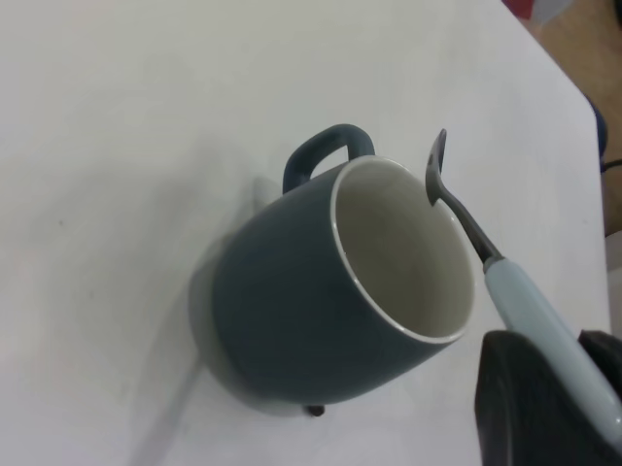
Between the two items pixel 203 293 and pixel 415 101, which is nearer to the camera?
pixel 203 293

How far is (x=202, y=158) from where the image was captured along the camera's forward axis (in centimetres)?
31.4

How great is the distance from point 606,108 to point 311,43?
9.409 feet

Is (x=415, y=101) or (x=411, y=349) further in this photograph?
(x=415, y=101)

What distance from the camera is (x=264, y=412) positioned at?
0.270 metres

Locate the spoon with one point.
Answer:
(525,302)

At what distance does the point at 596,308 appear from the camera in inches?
21.05

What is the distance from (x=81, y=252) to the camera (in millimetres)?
249

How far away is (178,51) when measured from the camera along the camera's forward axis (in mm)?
337

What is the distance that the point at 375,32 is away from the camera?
494mm

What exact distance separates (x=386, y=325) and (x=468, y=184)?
0.970ft

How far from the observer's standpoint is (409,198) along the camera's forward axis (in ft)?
0.872

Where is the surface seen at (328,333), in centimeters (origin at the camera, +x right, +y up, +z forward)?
(0.4, -3.6, 22.7)

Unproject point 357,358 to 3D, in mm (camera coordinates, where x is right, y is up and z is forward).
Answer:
(15, -46, 230)

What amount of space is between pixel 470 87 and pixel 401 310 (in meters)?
0.364

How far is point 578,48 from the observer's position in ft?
9.928

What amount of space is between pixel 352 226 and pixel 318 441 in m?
0.103

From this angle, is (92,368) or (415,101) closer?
(92,368)
